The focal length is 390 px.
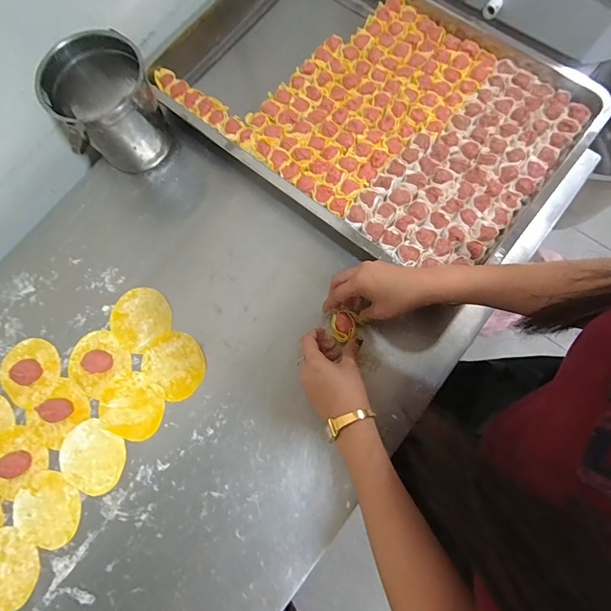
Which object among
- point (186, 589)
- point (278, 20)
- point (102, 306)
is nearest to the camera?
point (186, 589)

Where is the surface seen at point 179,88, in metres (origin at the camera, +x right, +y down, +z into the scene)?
(-0.190, -0.327, 0.581)

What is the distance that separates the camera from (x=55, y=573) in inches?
18.21

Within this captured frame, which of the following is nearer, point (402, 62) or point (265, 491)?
point (265, 491)

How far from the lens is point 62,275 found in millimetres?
557

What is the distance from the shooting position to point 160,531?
0.470 m

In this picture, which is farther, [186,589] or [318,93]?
[318,93]

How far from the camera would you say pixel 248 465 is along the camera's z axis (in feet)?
1.587

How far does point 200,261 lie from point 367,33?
17.04 inches

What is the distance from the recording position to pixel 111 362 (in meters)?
0.516

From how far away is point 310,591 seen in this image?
116.2 cm

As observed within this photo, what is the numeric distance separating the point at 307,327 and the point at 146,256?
10.00 inches

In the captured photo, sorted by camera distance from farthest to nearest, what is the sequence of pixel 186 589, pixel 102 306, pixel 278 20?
1. pixel 278 20
2. pixel 102 306
3. pixel 186 589

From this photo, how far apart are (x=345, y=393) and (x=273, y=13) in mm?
672

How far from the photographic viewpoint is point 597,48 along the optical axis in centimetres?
63.6

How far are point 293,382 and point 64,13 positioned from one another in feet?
1.813

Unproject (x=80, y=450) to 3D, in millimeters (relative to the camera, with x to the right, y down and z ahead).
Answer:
(-288, 186, 496)

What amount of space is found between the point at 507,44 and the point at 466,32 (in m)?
0.062

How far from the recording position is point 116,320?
535 millimetres

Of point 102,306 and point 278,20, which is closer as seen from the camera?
point 102,306

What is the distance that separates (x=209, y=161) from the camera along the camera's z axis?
602 millimetres

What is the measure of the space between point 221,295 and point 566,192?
506mm

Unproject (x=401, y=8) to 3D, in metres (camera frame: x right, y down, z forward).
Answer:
(0.148, -0.457, 0.596)
